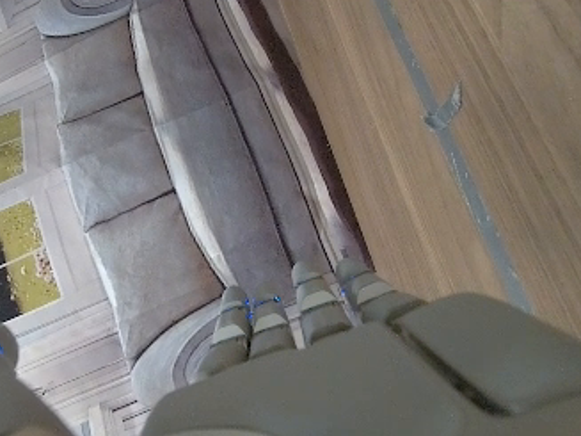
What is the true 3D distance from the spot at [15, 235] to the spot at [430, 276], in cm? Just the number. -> 55.3
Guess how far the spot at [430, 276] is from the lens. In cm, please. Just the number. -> 40.8
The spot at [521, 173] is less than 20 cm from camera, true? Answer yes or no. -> no
